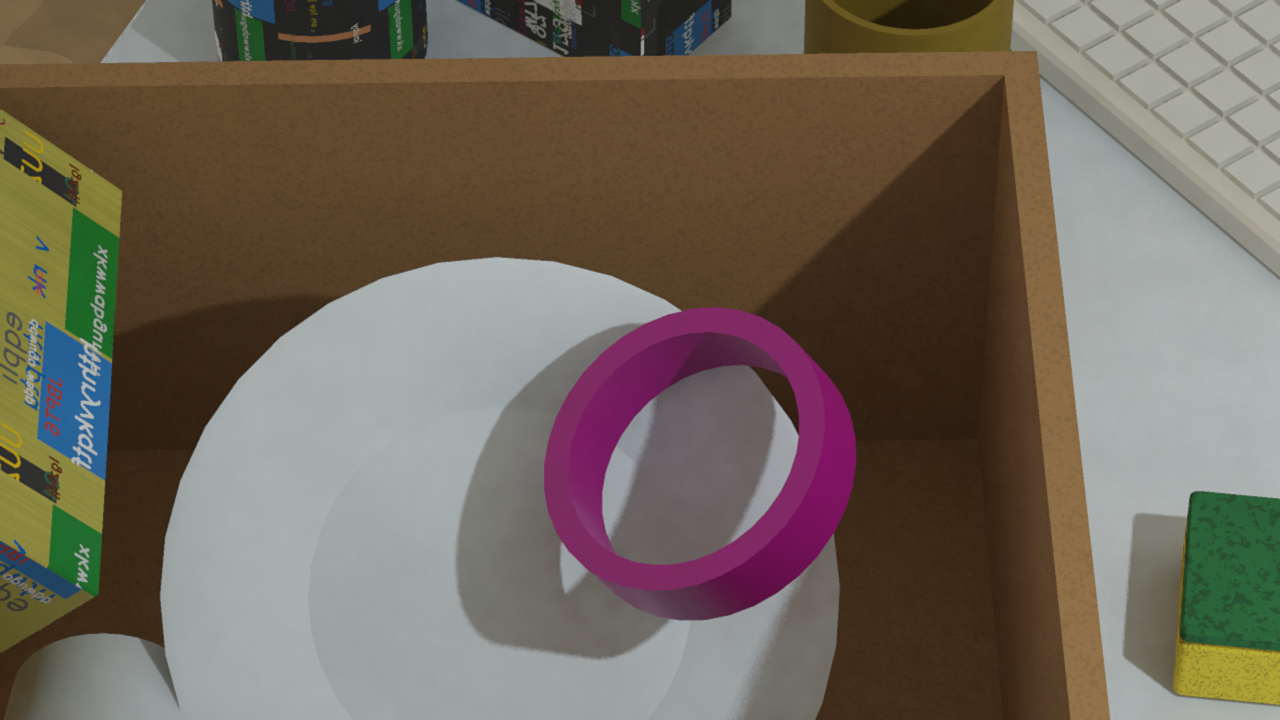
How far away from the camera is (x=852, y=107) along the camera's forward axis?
141.7 cm

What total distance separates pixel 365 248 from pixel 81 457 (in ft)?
0.530

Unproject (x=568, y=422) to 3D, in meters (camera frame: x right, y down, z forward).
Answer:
(-0.022, 0.019, 1.373)

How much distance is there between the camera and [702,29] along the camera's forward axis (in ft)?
5.463

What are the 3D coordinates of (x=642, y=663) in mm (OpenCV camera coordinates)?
(1, 93, 1393)

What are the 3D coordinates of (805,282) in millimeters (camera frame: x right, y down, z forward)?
(54, -25, 1473)

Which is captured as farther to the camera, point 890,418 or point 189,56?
point 189,56

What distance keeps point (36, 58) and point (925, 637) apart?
120.7 cm

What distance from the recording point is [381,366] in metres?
1.395

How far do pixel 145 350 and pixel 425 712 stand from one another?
181 millimetres

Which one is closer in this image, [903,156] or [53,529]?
[53,529]

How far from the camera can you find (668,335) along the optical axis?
4.498 ft

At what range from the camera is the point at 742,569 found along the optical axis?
4.355ft

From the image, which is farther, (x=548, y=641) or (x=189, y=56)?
(x=189, y=56)

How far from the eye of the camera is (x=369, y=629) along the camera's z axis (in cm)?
139.0

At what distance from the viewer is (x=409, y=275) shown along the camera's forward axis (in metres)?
1.393

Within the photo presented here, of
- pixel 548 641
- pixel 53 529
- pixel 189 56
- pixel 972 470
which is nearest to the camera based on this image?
pixel 53 529

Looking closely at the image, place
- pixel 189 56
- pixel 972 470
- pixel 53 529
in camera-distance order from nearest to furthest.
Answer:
1. pixel 53 529
2. pixel 972 470
3. pixel 189 56

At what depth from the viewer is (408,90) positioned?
1410mm

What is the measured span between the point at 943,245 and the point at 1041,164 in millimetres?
88

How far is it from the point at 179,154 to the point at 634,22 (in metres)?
0.251

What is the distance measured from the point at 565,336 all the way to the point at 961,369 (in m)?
0.168

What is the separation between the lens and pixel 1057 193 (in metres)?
1.615
